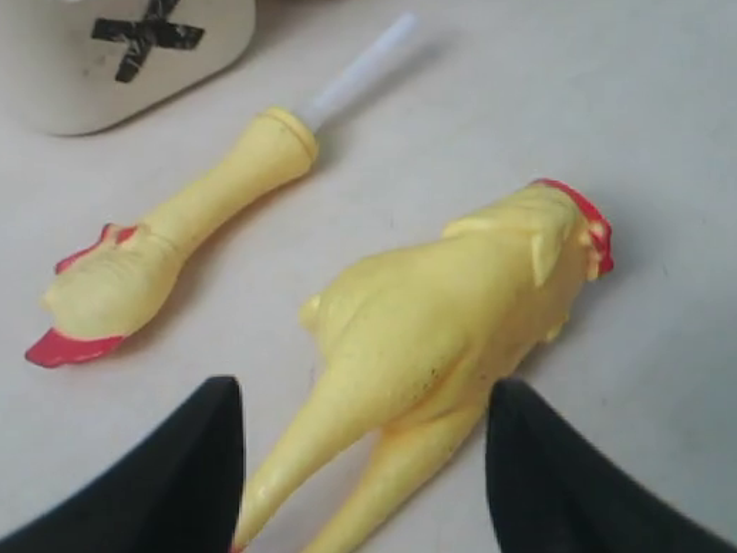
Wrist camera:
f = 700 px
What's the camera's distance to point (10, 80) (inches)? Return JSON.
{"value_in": 13.4}
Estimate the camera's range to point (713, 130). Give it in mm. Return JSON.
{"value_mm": 386}
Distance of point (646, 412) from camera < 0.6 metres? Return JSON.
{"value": true}
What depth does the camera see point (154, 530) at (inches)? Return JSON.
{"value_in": 2.9}
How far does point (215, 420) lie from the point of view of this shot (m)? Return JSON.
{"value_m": 0.099}
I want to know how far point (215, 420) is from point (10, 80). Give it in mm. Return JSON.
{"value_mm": 308}
